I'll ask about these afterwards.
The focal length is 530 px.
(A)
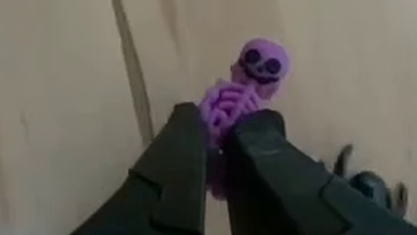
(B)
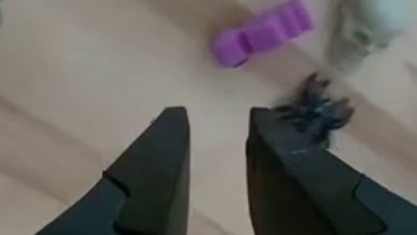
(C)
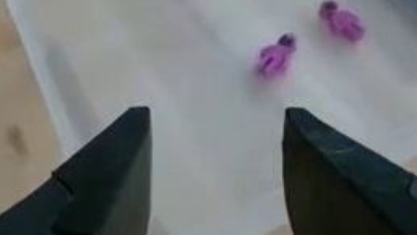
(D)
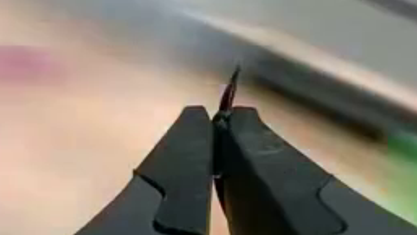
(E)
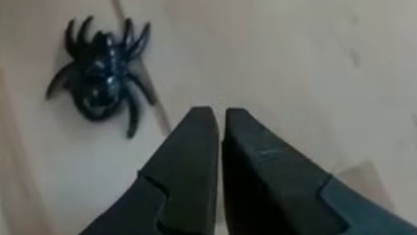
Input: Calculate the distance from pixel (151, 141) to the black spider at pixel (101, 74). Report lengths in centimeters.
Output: 2.1 centimeters
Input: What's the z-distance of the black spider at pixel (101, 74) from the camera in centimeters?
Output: 13.2 centimeters
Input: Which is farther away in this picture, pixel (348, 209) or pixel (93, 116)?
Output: Pixel (93, 116)
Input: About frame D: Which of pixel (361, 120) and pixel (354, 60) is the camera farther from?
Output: Pixel (354, 60)
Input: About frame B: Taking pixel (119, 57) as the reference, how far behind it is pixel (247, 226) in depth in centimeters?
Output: 2.9 centimeters
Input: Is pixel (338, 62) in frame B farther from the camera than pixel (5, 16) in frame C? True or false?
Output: False
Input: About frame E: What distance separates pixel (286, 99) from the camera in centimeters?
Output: 13.1 centimeters
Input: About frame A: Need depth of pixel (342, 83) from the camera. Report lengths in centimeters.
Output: 14.1 centimeters
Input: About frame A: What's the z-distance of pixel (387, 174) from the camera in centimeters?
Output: 13.7 centimeters
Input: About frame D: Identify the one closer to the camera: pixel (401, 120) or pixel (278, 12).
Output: Pixel (401, 120)
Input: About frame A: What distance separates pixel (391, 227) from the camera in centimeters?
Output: 6.6 centimeters
